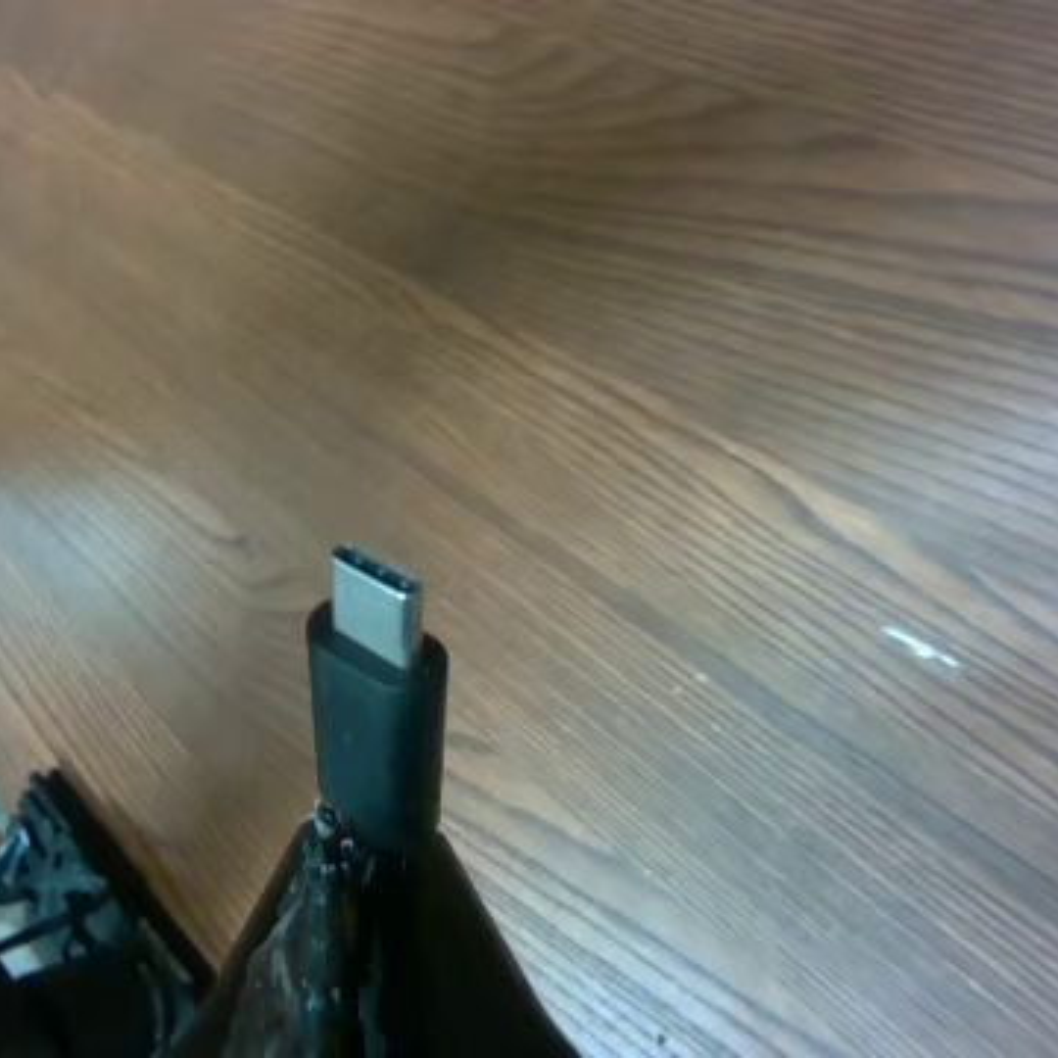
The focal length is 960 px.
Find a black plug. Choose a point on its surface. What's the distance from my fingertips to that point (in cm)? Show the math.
Where the fingertips would meet: pixel (394, 874), depth ~ 9.5 cm
Black plug: pixel (377, 659), depth ~ 8.3 cm
Forward = object depth - fingertip depth = 8.3 - 9.5 = -1.2 cm
Right of the fingertips ~ -0.1 cm
Down from the fingertips ~ -2.3 cm
Distance = sqrt(forward**2 + right**2 + down**2) = sqrt((-1.2)**2 + (-0.1)**2 + (-2.3)**2) = 2.6 cm
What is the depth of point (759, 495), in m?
0.360
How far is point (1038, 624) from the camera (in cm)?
30.5
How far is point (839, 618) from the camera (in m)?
0.340
